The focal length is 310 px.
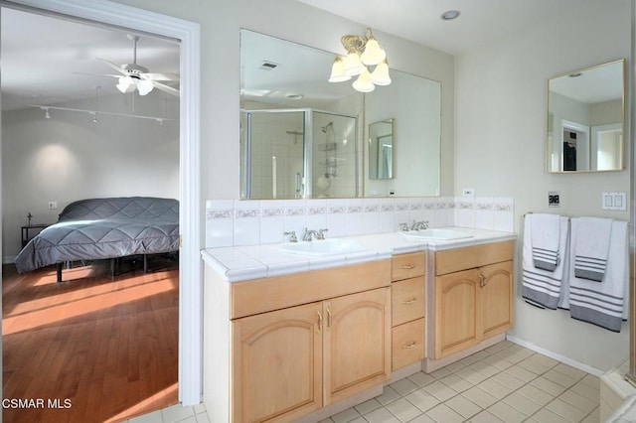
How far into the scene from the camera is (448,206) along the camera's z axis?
2.84 metres

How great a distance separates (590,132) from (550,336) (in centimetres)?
143

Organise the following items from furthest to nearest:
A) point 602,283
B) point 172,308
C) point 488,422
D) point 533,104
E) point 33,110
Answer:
point 33,110 > point 172,308 > point 533,104 > point 602,283 > point 488,422

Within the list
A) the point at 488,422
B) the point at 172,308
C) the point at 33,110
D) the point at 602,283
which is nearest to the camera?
the point at 488,422

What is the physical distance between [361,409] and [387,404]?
15 centimetres

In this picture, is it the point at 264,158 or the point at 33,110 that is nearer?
the point at 264,158

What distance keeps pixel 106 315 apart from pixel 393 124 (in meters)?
3.15

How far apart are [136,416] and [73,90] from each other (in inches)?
187

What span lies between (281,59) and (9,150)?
4955 millimetres

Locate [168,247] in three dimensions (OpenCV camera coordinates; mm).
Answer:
(-2033, 493, 4203)

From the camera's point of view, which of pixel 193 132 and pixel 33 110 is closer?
pixel 193 132

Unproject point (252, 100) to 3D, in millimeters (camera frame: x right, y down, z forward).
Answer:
(-401, -683, 1905)

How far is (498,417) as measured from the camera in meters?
1.62

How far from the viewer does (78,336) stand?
8.20 ft

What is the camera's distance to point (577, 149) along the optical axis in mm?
2049

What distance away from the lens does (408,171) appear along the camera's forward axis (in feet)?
8.68

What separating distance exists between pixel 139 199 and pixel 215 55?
4670 mm

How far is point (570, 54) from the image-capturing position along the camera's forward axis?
211 cm

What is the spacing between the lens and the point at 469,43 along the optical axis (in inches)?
102

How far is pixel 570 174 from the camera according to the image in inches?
82.7

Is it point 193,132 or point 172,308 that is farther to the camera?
point 172,308

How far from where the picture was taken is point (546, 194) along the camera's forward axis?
88.4 inches

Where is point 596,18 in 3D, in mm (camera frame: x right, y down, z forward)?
(1774, -1230, 1969)
